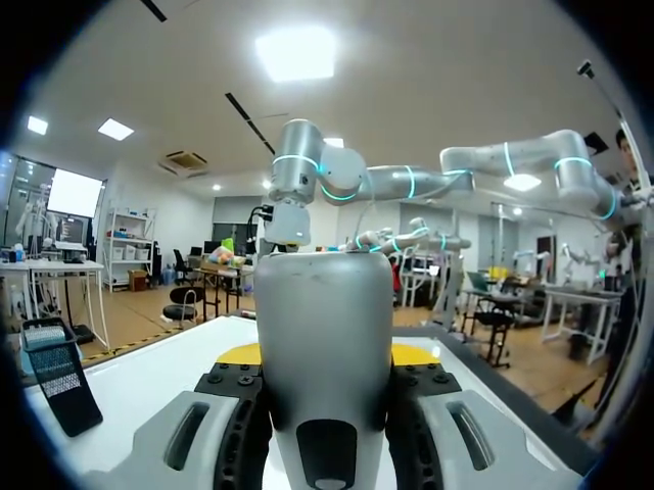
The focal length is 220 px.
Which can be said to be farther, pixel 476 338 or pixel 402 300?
pixel 402 300

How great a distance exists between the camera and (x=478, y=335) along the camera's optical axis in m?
2.245

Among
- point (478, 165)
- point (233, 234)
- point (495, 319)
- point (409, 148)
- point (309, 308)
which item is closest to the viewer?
point (309, 308)

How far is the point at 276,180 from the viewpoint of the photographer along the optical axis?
0.403 m

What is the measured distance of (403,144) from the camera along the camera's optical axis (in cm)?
268.8

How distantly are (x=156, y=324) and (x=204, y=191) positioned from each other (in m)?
4.019

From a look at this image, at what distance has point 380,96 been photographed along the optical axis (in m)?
1.773

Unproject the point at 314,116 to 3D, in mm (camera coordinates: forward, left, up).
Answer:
(2239, 215, 1643)

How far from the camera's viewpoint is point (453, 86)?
134.8 cm

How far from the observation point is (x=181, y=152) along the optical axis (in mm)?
2837

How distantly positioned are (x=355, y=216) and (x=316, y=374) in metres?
5.132

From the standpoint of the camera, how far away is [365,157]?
325.5cm

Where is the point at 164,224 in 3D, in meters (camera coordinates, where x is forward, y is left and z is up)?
(3.926, 3.941, 0.672)

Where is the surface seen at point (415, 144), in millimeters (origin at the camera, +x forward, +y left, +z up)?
(2615, -1174, 1527)

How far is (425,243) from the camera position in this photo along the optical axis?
1.461 metres

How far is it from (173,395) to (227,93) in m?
2.589

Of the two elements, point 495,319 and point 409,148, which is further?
point 409,148

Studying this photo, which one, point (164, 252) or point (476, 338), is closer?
point (476, 338)

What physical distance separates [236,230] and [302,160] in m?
5.316

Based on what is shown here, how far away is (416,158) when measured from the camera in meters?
3.023

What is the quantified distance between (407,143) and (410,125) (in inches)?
17.51

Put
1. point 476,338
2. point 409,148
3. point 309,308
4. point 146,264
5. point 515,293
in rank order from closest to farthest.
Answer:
1. point 309,308
2. point 515,293
3. point 476,338
4. point 409,148
5. point 146,264

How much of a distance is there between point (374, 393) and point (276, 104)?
2663mm
